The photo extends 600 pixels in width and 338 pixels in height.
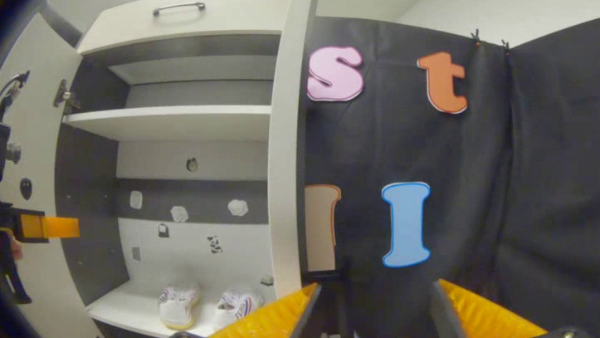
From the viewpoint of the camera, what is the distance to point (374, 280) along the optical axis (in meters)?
0.780

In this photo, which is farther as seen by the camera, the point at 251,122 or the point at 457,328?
the point at 251,122

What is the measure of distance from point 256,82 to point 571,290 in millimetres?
1141

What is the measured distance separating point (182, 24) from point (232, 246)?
56.7 centimetres

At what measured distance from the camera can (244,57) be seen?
1.637 ft

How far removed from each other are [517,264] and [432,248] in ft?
1.090

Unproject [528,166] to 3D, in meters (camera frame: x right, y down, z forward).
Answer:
(0.740, -0.014, 0.640)

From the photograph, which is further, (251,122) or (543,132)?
(543,132)

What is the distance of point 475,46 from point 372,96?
20.19 inches

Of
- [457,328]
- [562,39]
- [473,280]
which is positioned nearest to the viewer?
[457,328]

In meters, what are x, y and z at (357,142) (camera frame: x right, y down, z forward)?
(0.170, -0.091, 0.783)

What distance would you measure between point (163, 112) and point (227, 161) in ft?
0.896

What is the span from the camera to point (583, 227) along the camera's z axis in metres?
0.400

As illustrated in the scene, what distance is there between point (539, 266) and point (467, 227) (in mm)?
313

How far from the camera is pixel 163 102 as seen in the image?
0.634 meters

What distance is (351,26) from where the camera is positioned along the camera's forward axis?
80.4 cm

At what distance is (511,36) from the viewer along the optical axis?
730 millimetres

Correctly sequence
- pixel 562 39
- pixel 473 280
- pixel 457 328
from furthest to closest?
pixel 473 280, pixel 562 39, pixel 457 328

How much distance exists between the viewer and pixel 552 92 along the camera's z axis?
535 mm

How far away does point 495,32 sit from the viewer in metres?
0.825

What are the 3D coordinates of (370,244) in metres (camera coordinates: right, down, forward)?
(0.211, 0.269, 0.779)

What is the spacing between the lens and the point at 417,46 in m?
0.779
